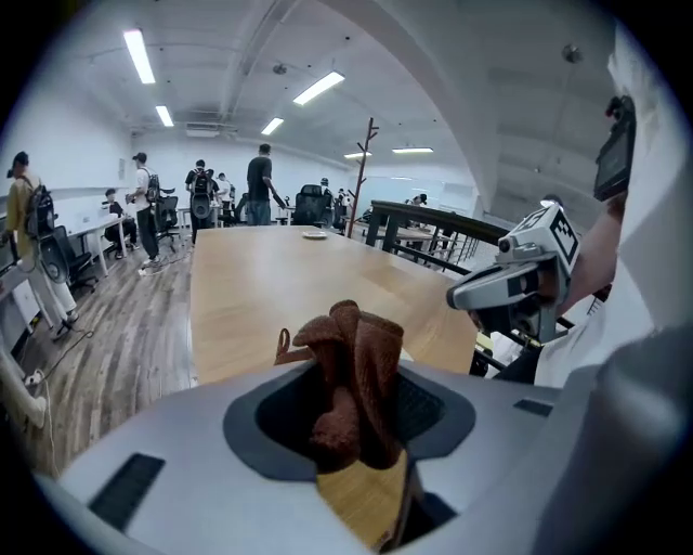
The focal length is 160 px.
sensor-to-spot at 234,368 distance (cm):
15.2
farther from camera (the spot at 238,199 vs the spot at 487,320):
spot at 238,199
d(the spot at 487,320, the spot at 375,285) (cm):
29.5
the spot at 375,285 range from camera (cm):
43.4
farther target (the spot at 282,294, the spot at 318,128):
spot at 318,128
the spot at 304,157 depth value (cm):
448.0
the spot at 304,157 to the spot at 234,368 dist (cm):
600.9
